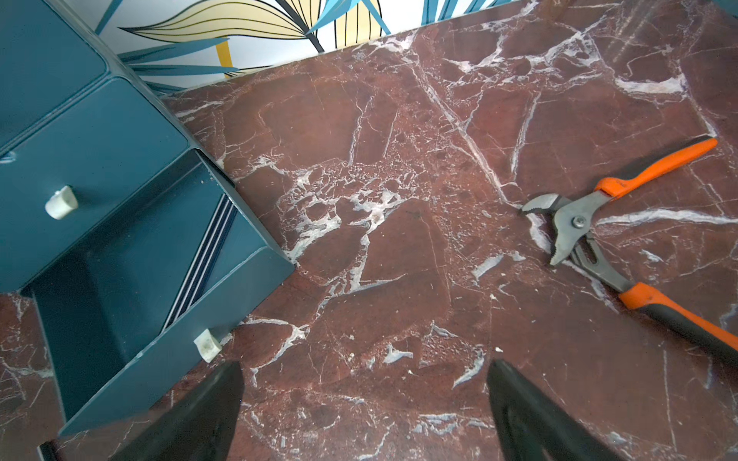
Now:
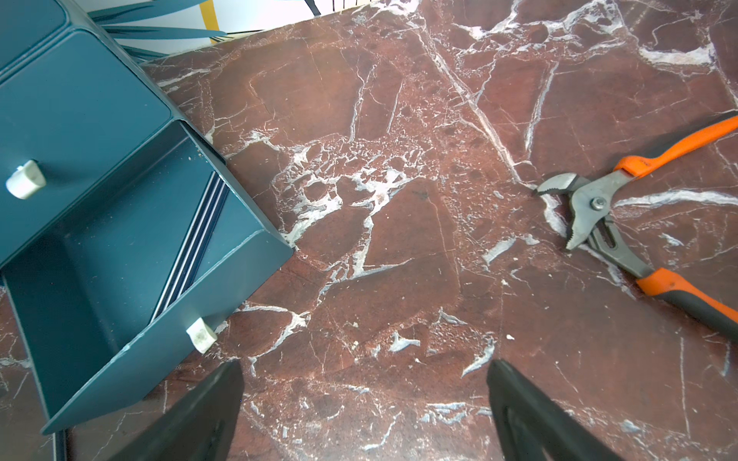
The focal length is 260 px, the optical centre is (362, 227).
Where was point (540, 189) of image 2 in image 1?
[525, 209]
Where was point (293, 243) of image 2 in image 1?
[295, 260]
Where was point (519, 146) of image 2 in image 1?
[505, 169]
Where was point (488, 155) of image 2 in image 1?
[476, 177]
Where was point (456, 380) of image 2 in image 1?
[447, 392]
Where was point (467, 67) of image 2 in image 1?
[457, 98]
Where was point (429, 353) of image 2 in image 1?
[421, 365]
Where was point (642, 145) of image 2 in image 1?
[620, 167]
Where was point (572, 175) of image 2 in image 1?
[554, 196]
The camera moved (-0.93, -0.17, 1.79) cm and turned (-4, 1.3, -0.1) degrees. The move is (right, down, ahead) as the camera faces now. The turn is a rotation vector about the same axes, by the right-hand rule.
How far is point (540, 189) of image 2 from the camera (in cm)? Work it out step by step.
Match in image 1: (525, 209)
Lens distortion: small
Corrected for the turn = (525, 209) rotated by (4, -1.3, 0.1) degrees = (518, 191)
Parallax in x = 518 - 540 = -22 px
Pixels from centre = 518 - 362 = 156 px
Depth = (focal length * move right - pixels from centre * move ahead) / parallax = (260 * (-0.93) - 156 * 1.79) / (-22) = (-241.8 - 279.24) / (-22) = -521.04 / (-22) = 23.7 cm
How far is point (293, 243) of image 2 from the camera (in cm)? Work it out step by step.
Match in image 1: (295, 260)
Lens distortion: small
Corrected for the turn = (295, 260) rotated by (4, -1.3, 0.1) degrees = (289, 242)
Parallax in x = 289 - 293 = -4 px, too small to triangulate
Depth ≈ 25.7 cm
